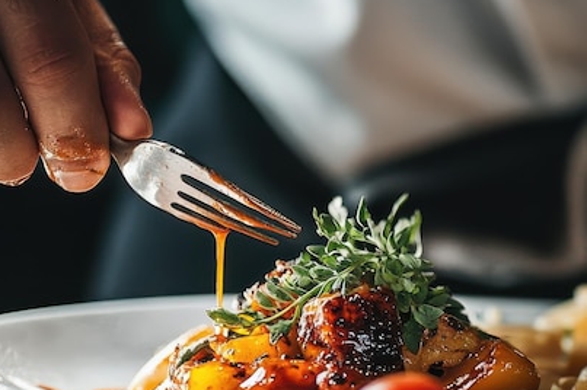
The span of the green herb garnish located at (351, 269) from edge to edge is 5cm.
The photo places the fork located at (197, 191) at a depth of 58cm.
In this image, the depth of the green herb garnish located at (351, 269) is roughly 57cm.
